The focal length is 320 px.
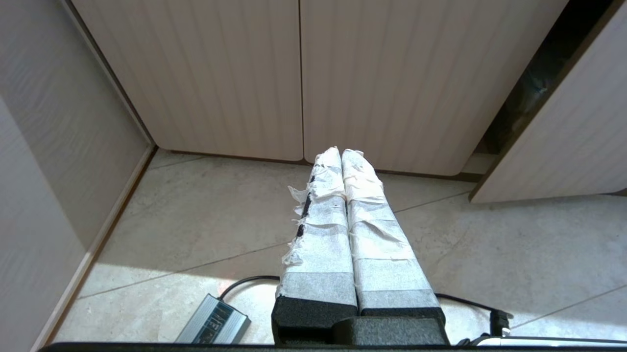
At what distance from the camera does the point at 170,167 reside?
960 millimetres

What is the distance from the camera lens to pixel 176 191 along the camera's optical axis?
0.904 metres

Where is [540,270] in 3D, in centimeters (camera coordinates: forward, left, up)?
(77.7, -54.8, -21.4)

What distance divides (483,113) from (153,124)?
80.8 cm

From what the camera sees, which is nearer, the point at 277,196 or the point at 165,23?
the point at 165,23

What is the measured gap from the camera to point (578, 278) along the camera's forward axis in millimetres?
765

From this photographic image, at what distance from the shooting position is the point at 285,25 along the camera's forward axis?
57.7 centimetres

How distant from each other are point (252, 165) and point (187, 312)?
17.07 inches

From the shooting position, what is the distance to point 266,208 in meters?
0.875

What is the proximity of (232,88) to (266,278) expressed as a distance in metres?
0.444

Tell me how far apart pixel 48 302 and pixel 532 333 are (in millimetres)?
1045

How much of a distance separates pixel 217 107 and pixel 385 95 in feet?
1.298

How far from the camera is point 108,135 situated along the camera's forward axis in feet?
2.573

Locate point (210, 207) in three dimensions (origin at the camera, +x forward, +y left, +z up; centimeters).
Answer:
(87.5, 28.5, -6.7)

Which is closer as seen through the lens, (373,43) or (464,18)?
(464,18)

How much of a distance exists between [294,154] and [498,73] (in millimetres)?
512

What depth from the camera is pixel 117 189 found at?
0.837 m

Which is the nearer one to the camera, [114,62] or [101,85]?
[114,62]

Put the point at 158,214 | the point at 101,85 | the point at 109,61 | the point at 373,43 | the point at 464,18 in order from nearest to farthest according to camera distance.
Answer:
the point at 464,18, the point at 373,43, the point at 109,61, the point at 101,85, the point at 158,214

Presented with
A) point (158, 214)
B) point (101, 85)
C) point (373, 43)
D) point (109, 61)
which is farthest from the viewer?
point (158, 214)

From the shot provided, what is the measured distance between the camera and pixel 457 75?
2.043ft

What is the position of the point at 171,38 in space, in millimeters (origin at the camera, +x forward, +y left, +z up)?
(622, 282, 283)

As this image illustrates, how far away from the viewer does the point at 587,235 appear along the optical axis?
83.2cm
